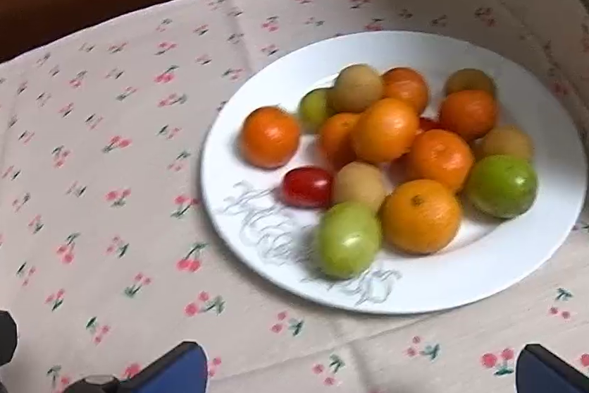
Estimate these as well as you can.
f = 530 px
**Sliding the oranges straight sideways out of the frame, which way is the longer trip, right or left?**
Left.

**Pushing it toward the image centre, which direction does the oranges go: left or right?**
Left.

